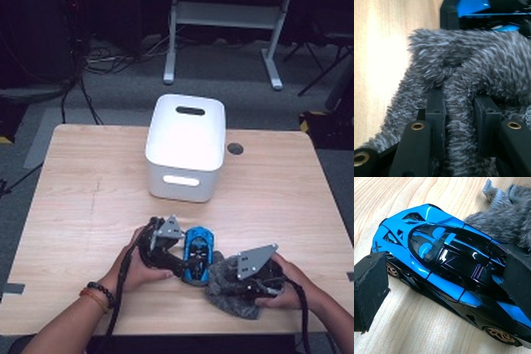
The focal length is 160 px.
Q1. How far off is the car at (444, 258) from whoever took this picture (centimeters)?
A1. Around 10.3 centimetres

Q2. Verify: the surface at (377, 225) has smaller depth from the camera than the surface at (412, 199).
A2. Yes

Q3. The car at (444, 258) is how far from the surface at (358, 219) (centimeters)?
A3. Around 10.7 centimetres

Q4. Which is closer to where the photo was taken from, the surface at (361, 227) or the surface at (484, 254)?
A4. The surface at (484, 254)

